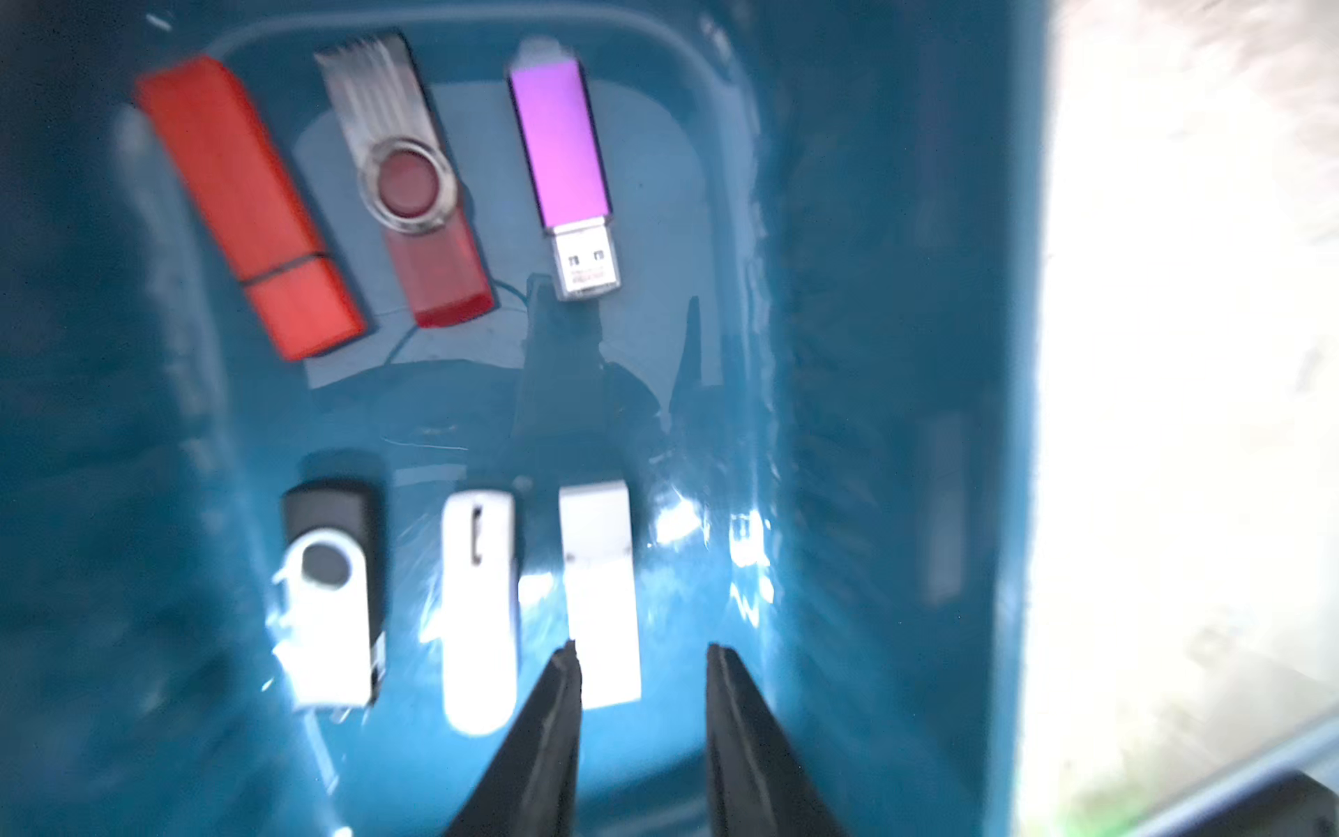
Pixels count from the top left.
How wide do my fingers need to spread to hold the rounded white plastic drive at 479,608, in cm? I'd estimate 1.9 cm.
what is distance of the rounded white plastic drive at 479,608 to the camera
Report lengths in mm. Its depth is about 115 mm.
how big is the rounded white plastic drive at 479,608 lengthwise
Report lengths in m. I'd say 0.060 m.
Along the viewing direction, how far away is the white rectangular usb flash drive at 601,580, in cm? Depth: 12.0 cm.
